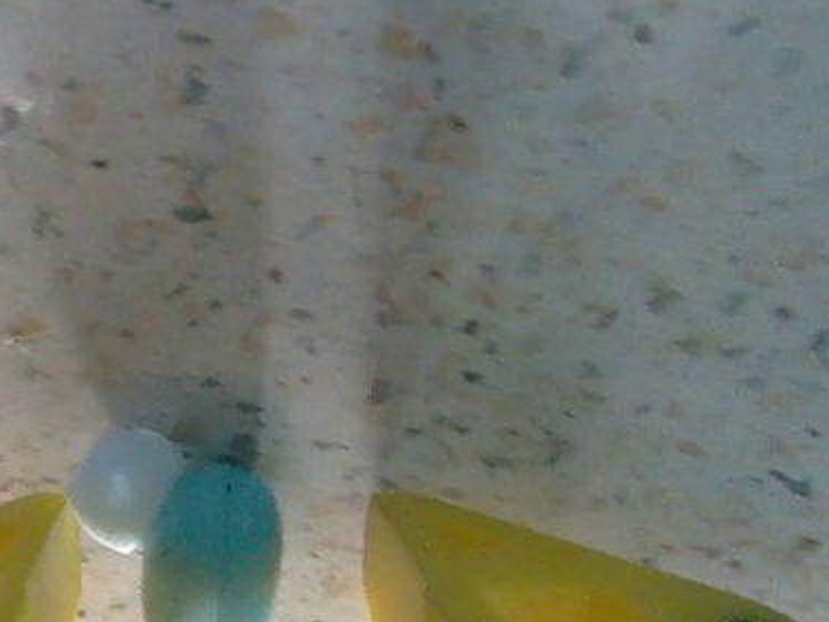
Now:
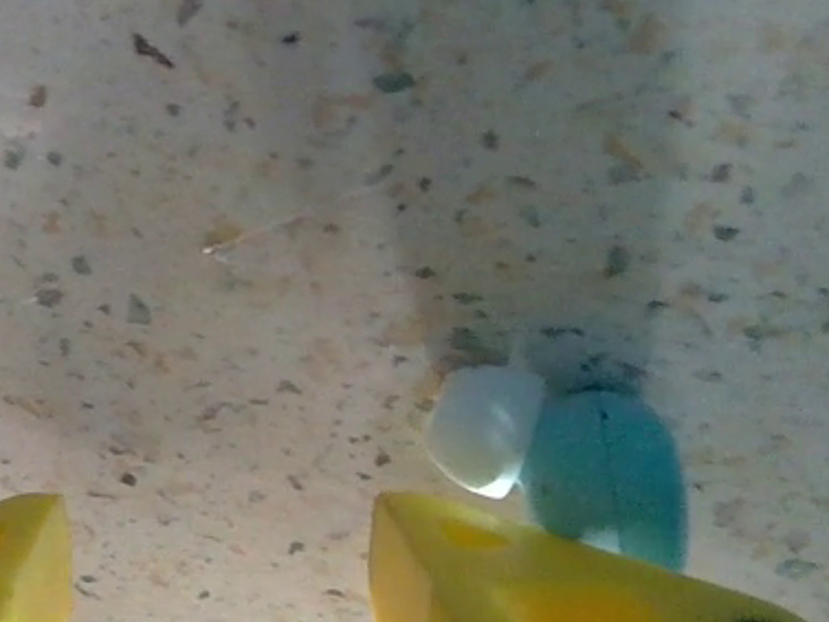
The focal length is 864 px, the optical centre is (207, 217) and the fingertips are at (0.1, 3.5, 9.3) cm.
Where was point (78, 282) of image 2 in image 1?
out of view
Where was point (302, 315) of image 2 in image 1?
[95, 406]
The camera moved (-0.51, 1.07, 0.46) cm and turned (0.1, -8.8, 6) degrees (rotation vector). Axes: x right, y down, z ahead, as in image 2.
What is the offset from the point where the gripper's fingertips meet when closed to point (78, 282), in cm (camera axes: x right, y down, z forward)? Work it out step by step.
Match in image 1: out of view, so can't triangulate
Depth ≈ 9.0 cm
Right of the camera = (x − centre x) × depth / focal length = (78 − 207) × 9.0 / 864 = -1.3 cm
Down from the camera = (y − centre y) × depth / focal length = (282 − 217) × 9.0 / 864 = 0.7 cm
Offset = (right, down, depth) − fingertips = (-1.3, 0.7, 9.0) − (0.1, 3.5, 9.3) = (-1.4, -2.8, -0.3) cm
If I closed now, would that point be between the fingertips? no
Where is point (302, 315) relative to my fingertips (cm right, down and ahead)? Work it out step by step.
Match in image 1: (95, 406)
Lens distortion: small
Corrected for the turn = (95, 406) rotated by (-0.1, 8.8, -6) degrees = (248, 410)
Parallax in y = 410 − 315 = 95 px
Pixels from centre = 410 − 217 = 193 px
Depth = (focal length × move down − pixels from centre × move ahead) / parallax = (864 × 1.07 − 193 × 0.46) / 95 = (924.48 − 88.78) / 95 = 835.7 / 95 = 8.8 cm
Right of the camera = (x − centre x) × depth / focal length = (302 − 207) × 8.8 / 864 = 1.0 cm
Down from the camera = (y − centre y) × depth / focal length = (315 − 217) × 8.8 / 864 = 1.0 cm
Offset = (right, down, depth) − fingertips = (1.0, 1.0, 8.8) − (0.1, 3.5, 9.3) = (0.9, -2.5, -0.5) cm
If I closed now, would that point be between the fingertips? no
